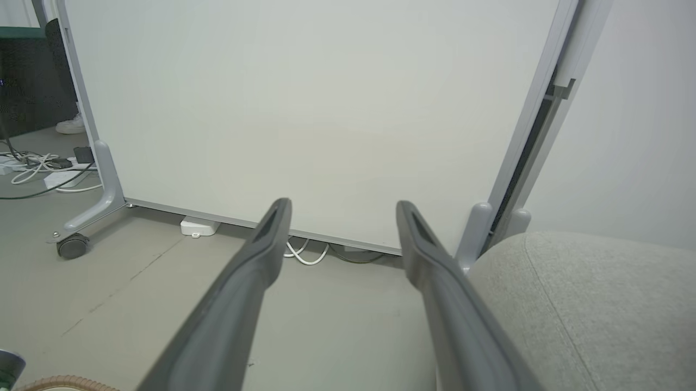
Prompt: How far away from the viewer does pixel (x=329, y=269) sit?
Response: Close to 68.9 centimeters.

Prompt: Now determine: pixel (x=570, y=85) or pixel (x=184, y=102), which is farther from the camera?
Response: Looks like pixel (x=184, y=102).

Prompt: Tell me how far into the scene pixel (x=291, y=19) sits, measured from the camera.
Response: I'd estimate 47.3 centimeters.

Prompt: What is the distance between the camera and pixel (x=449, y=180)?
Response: Around 56.1 centimeters.

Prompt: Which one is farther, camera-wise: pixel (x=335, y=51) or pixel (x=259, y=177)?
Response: Pixel (x=259, y=177).

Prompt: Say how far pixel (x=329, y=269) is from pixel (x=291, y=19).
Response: I get 55.8 centimeters.

